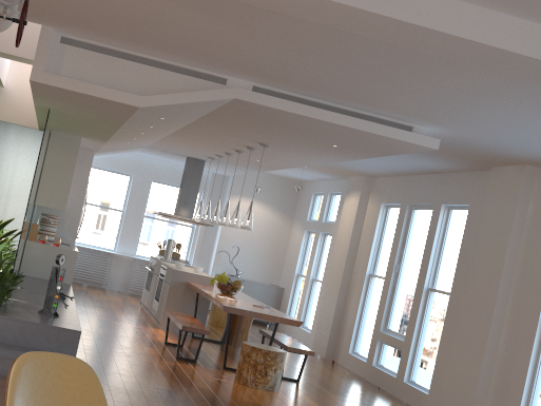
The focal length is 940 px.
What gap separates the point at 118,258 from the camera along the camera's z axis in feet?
56.5

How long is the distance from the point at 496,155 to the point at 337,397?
3085 mm

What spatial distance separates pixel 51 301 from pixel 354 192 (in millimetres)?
6444

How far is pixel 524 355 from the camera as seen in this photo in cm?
847

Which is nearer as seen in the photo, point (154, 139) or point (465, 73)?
point (465, 73)

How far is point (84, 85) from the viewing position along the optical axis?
733 cm

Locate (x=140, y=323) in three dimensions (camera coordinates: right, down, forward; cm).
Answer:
(-178, 165, 1276)

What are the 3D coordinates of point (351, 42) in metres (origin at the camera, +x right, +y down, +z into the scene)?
(0.48, -0.96, 5.63)

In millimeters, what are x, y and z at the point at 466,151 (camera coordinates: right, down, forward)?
(1874, -492, 8997)

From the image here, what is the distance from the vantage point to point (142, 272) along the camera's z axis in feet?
56.5

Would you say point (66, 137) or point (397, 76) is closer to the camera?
point (397, 76)

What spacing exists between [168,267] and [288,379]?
3.33 metres

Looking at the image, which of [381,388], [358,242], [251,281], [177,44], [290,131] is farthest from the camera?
[251,281]

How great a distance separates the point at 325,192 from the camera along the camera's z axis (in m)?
15.8

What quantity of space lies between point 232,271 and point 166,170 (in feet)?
7.42

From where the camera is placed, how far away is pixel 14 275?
8.71 m

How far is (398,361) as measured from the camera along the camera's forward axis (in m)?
11.4

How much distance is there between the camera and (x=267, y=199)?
17297 mm

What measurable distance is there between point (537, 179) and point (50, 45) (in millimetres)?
4690

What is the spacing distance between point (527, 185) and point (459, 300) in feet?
5.32

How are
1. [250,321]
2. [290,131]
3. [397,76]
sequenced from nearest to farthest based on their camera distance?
1. [397,76]
2. [290,131]
3. [250,321]

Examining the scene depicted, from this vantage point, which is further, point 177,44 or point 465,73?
point 177,44

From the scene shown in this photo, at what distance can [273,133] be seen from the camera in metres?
9.39
